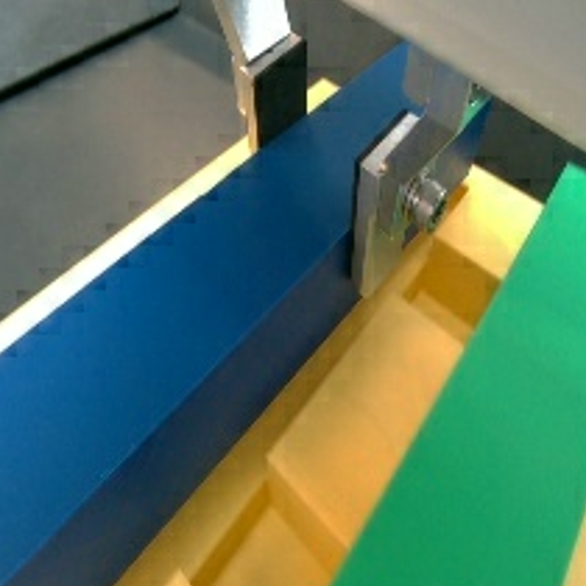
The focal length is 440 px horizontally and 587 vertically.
- Depth reading at the point at (523, 132)?
- 10.0 in.
- Going by depth from the camera, is the point at (453, 472) the nearer one relative to the point at (297, 579)? Return a boolean.
- True
- Give the depth of the point at (459, 361) relative to the camera.
- 4.6 in.
- What distance separates the point at (523, 132) from the point at (233, 23)?
- 7.5 in.
